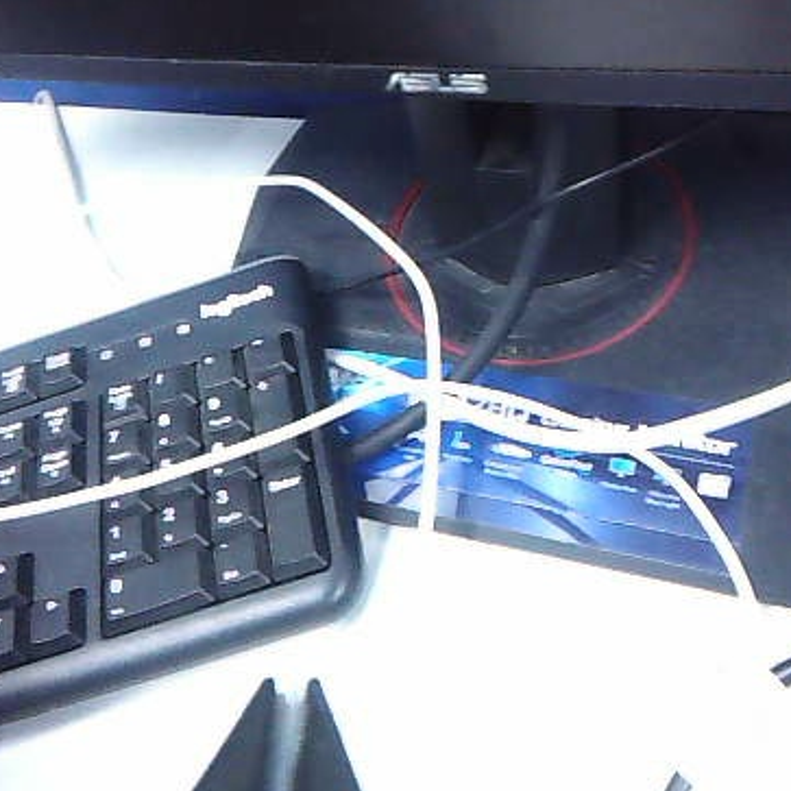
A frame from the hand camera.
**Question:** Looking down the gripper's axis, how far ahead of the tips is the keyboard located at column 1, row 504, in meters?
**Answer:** 0.194 m

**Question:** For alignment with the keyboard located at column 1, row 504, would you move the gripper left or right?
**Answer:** left

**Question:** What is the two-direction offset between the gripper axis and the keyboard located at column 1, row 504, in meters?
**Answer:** 0.127 m to the left, then 0.158 m down

